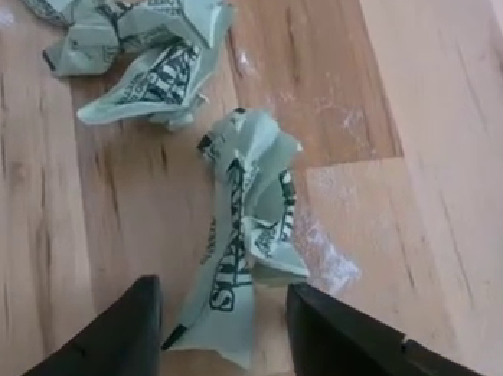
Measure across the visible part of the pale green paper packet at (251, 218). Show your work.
True size ≈ 5.6 cm
Edge pixels: (227, 359), (270, 116)
Apparent size = √((270 − 227)² + (359 − 116)²) = 247 px
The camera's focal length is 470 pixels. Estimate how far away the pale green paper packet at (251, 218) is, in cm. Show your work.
Depth = focal length × true size / apparent size = 470 × 5.6 / 247 = 10.7 cm
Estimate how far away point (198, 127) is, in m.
0.12
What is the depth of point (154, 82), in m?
0.11
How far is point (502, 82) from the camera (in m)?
0.14
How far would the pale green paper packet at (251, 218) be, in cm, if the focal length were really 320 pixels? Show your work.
Depth = focal length × true size / apparent size = 320 × 5.6 / 247 = 7.3 cm
